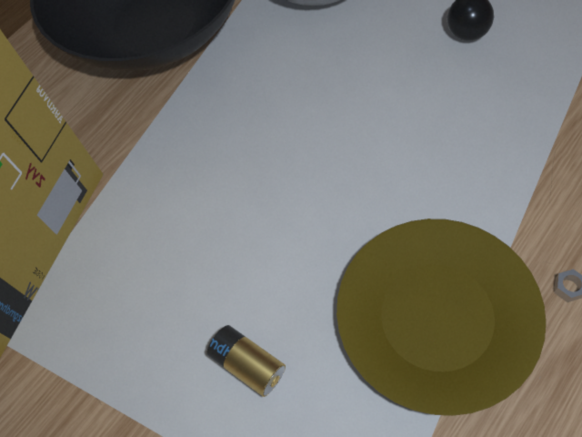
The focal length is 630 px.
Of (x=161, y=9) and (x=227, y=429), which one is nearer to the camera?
(x=227, y=429)

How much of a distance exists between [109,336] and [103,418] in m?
0.059

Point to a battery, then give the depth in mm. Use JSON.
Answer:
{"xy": [245, 360], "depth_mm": 426}

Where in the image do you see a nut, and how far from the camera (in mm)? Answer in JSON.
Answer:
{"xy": [576, 279], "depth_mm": 448}

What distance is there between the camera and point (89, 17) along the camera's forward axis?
0.610m

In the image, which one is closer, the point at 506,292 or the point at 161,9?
the point at 506,292

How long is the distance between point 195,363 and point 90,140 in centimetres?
22.8

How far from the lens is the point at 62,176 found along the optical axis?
48.6 cm

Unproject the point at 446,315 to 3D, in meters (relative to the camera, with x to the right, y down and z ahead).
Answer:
(0.110, 0.069, 0.447)

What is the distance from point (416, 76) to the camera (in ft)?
1.811

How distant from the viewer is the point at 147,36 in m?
0.602

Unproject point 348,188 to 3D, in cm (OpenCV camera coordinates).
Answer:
(4.7, -2.4, 50.7)

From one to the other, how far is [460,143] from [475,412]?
0.705 ft

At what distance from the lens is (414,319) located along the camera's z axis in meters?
0.448

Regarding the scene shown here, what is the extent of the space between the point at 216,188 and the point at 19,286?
16.7 cm

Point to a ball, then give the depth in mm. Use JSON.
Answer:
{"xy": [470, 18], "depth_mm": 532}

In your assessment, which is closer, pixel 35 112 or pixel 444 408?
pixel 444 408

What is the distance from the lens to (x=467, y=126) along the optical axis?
52.3 cm

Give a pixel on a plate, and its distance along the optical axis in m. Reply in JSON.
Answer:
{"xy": [441, 317], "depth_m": 0.447}

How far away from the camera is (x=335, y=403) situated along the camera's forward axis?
432 millimetres

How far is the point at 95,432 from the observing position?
441 millimetres
